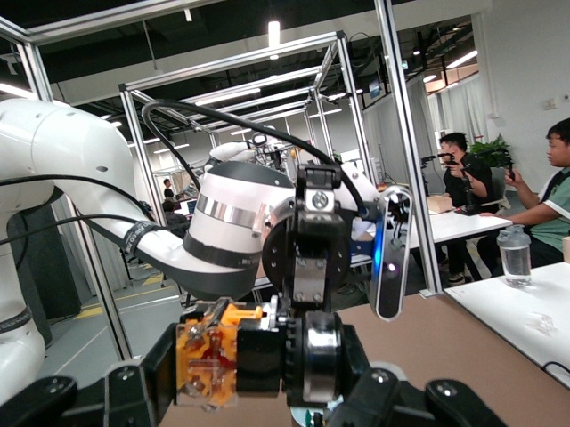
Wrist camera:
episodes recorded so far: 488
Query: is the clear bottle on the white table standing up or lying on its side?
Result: standing upright
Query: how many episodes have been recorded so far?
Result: 488 episodes
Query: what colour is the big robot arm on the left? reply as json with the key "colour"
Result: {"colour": "white"}
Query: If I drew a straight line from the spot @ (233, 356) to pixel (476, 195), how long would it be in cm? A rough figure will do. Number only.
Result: 249
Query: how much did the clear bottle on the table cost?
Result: can't tell from the photo
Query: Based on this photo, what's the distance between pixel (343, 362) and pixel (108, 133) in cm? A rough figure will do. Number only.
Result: 44
